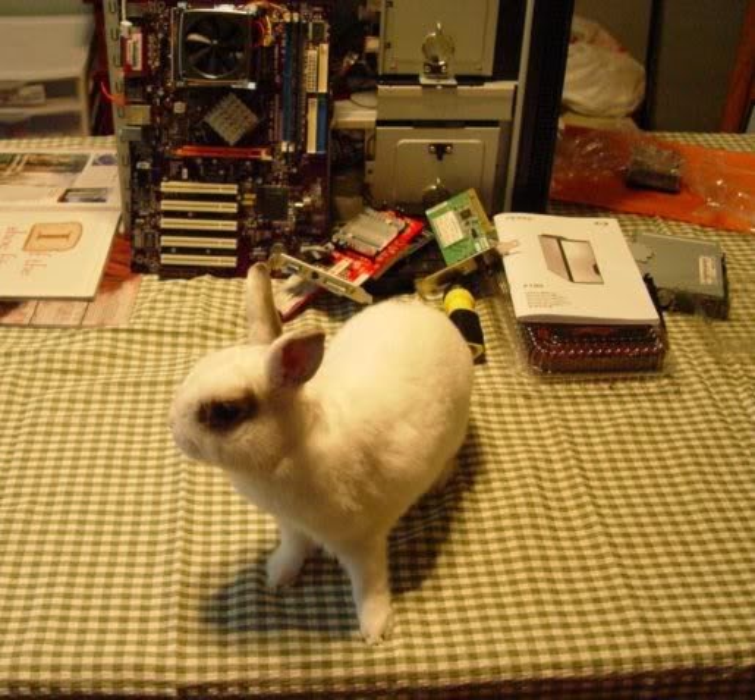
What's the grasp width for the cpu cooling fan? Reply in plain English. Answer: Approximately 0.08 m.
closer to camera: the white rabbit or the cpu cooling fan? Reply in plain English. Answer: That's the white rabbit.
need distance the cpu cooling fan at column 214, row 47 to the white rabbit at column 332, row 429
Reply in plain English. Answer: The distance is about 0.52 m.
